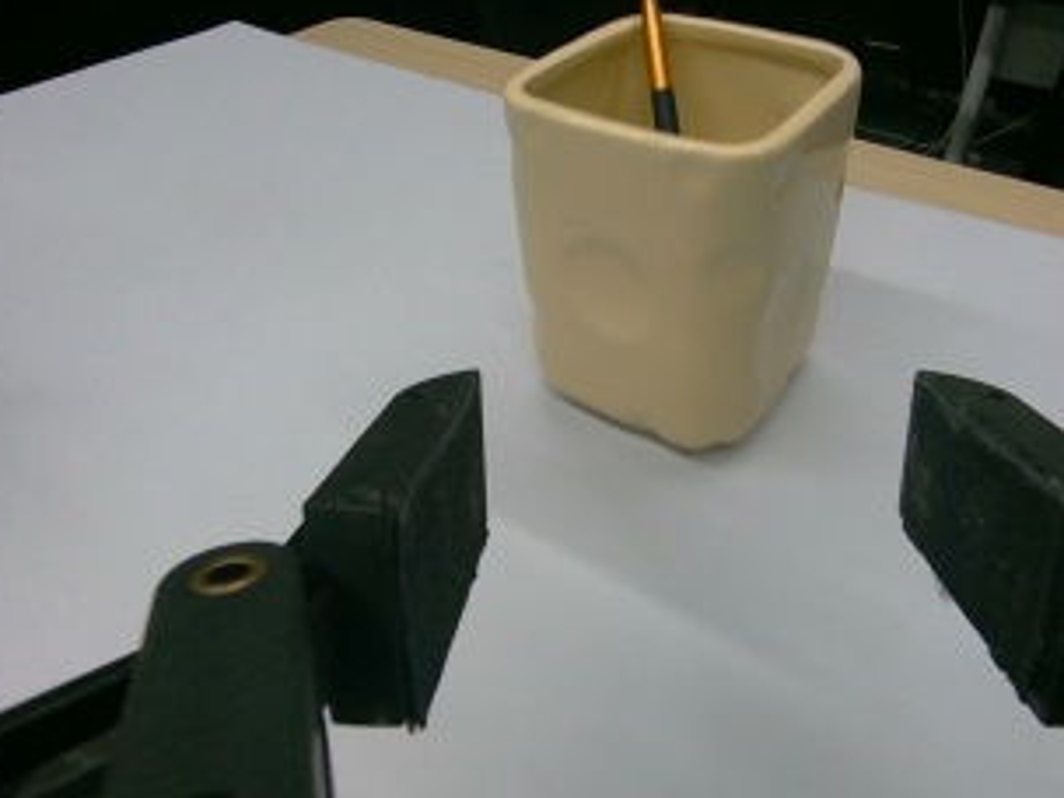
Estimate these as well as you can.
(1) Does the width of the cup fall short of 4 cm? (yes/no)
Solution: No
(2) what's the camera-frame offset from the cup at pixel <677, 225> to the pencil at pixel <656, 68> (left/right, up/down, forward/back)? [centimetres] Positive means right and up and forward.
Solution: (-0.4, 5.9, 4.8)
